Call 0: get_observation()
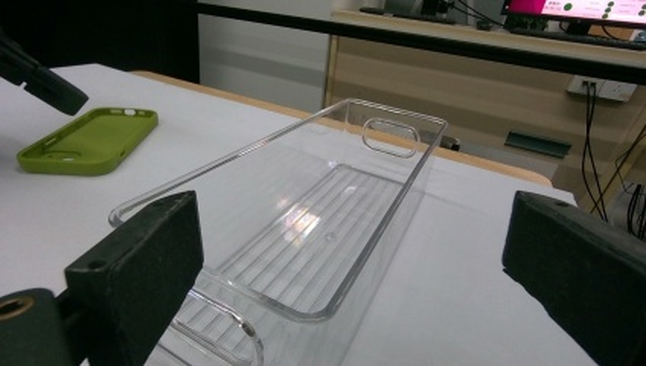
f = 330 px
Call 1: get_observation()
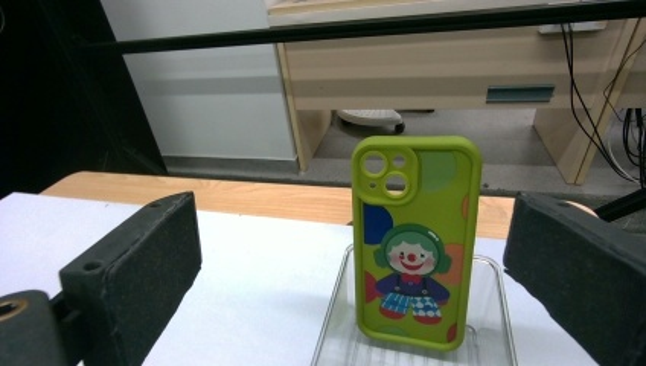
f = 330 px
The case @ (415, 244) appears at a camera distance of 8.4 inches.
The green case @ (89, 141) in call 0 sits 13.5 inches from the camera.
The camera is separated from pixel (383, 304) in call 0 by 7.9 inches.
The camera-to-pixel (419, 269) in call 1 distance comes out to 8.6 inches.
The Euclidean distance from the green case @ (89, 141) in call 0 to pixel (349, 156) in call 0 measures 10.8 inches.
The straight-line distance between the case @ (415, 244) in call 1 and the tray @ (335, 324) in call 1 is 4.1 inches.
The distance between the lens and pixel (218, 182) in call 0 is 7.3 inches.
